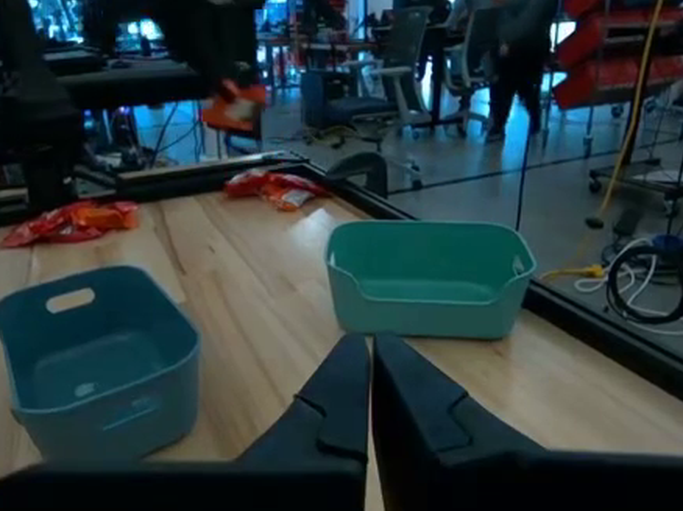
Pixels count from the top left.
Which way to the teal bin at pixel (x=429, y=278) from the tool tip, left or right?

Relative to the end effector, the teal bin at pixel (x=429, y=278) falls on the right.

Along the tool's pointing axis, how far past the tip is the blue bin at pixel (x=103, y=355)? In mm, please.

Measured along the approach axis, the fingertips are short of the blue bin at pixel (x=103, y=355) by 237 millimetres.

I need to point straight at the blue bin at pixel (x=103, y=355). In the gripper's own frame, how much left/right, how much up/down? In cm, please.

Aligning the claw with the blue bin at pixel (x=103, y=355) in the gripper's frame takes 16.4 centimetres left and 13.9 centimetres down.

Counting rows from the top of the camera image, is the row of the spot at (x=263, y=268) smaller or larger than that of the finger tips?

The row number is smaller for the spot at (x=263, y=268).

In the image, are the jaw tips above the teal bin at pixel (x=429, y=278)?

No.

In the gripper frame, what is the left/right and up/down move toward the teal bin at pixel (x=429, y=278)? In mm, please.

In the end effector's frame, pointing the fingers straight at the teal bin at pixel (x=429, y=278) calls for a shift of 99 millimetres right and 113 millimetres down.

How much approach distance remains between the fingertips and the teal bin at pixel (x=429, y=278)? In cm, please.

Along where the gripper points, the separation between its tips and the teal bin at pixel (x=429, y=278) is 33.0 centimetres.

